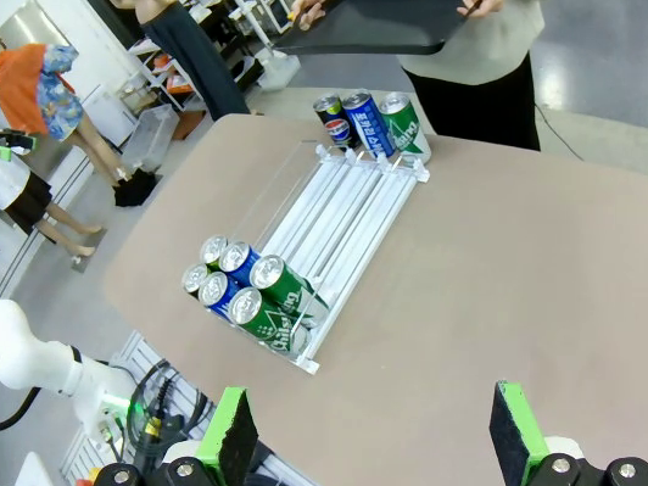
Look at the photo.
Edge to edge, how wide is the green can located at (398, 112)?
A: 5.2 centimetres B: 2.4 centimetres
A
What distance separates the black can located at (328, 106) from the camera?
A: 113.3 centimetres B: 168.0 centimetres C: 51.5 centimetres D: 76.4 centimetres
D
